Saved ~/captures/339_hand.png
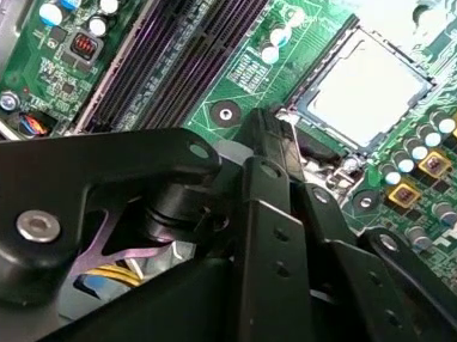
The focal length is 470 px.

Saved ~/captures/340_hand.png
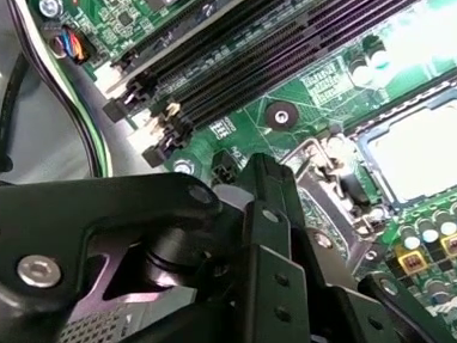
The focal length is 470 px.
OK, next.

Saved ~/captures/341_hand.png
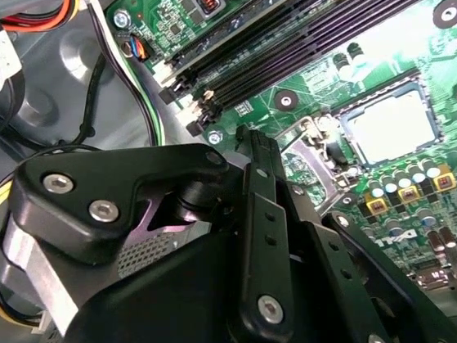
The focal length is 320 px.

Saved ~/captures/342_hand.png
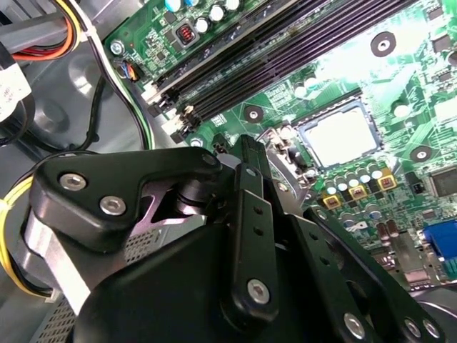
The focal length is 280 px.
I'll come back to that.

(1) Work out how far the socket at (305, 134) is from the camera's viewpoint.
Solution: The distance from the camera to the socket at (305, 134) comes out to 16.9 centimetres.
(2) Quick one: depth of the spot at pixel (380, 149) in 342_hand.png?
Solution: From where the picture was taken, the spot at pixel (380, 149) in 342_hand.png is about 16.9 centimetres away.
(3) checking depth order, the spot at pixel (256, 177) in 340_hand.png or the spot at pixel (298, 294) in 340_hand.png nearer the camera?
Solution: For the spot at pixel (256, 177) in 340_hand.png versus the spot at pixel (298, 294) in 340_hand.png, closer to the camera is the spot at pixel (298, 294) in 340_hand.png.
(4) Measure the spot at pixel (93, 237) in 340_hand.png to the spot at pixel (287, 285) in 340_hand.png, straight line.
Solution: The vector from the spot at pixel (93, 237) in 340_hand.png to the spot at pixel (287, 285) in 340_hand.png has a length of 3.9 centimetres.
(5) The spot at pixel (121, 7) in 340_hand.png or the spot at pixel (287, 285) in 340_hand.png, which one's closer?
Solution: The spot at pixel (287, 285) in 340_hand.png and the spot at pixel (121, 7) in 340_hand.png differ in depth, and the closer of them is the spot at pixel (287, 285) in 340_hand.png.
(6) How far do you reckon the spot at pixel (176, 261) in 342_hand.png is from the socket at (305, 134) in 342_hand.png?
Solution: The actual distance between the spot at pixel (176, 261) in 342_hand.png and the socket at (305, 134) in 342_hand.png is close to 12.3 centimetres.
